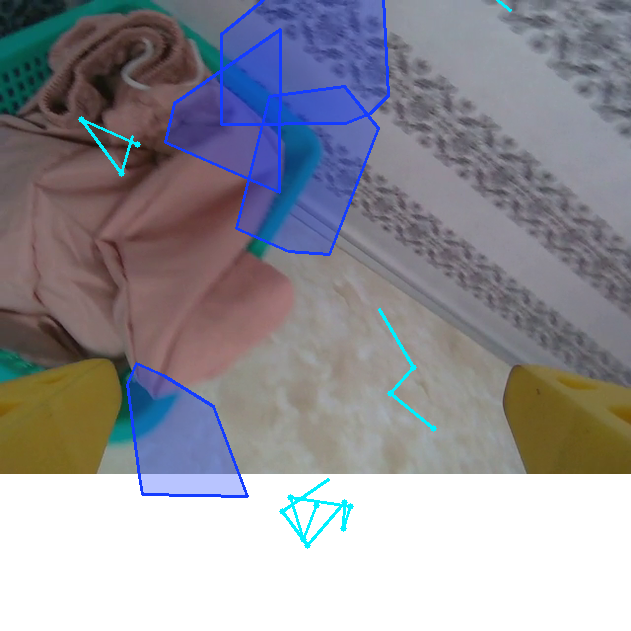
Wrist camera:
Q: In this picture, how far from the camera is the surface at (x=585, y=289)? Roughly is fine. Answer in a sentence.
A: The surface at (x=585, y=289) is at a depth of 499 mm.
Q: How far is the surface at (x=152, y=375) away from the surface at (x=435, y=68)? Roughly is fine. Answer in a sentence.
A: In the real scene, the surface at (x=152, y=375) and the surface at (x=435, y=68) are separated by 349 mm, point to point.
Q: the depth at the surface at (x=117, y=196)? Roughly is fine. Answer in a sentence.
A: The camera's distance to the surface at (x=117, y=196) comes out to 292 mm.
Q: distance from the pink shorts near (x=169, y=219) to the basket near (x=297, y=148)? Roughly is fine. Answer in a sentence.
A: A string stretched from the pink shorts near (x=169, y=219) to the basket near (x=297, y=148) would measure 188 mm.
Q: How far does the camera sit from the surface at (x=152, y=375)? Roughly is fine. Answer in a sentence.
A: Along the camera's viewing axis, the surface at (x=152, y=375) is 233 mm out.
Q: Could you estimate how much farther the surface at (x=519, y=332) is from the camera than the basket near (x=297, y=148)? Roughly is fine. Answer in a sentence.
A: Relative to the basket near (x=297, y=148), the surface at (x=519, y=332) is further back by 169 mm.
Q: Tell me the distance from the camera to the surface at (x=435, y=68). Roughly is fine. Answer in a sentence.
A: Seen from the camera, the surface at (x=435, y=68) lies at a depth of 363 mm.
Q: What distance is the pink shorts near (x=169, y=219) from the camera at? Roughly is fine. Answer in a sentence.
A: The distance between the lens and the pink shorts near (x=169, y=219) is 297 mm.
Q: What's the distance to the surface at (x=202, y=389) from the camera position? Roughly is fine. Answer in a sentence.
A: The depth of the surface at (x=202, y=389) is 365 mm.
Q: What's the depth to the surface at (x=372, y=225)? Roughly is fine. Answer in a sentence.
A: Seen from the camera, the surface at (x=372, y=225) lies at a depth of 538 mm.
